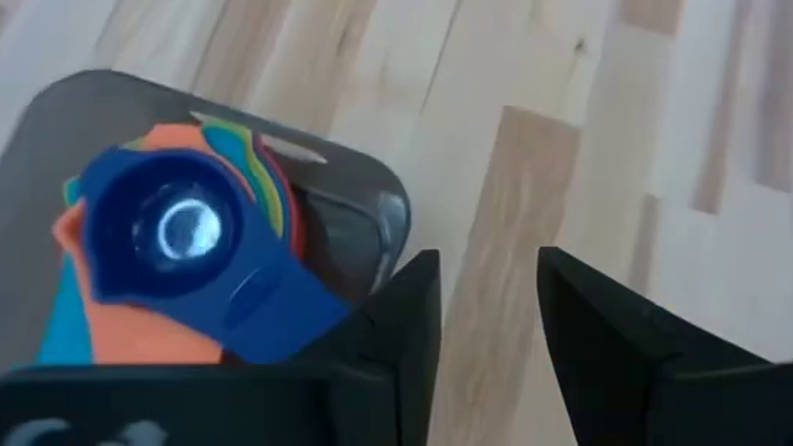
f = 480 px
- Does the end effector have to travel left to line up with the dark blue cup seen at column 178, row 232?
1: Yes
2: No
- 1: Yes
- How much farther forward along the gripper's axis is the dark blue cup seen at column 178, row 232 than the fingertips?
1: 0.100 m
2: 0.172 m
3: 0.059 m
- 3: 0.059 m
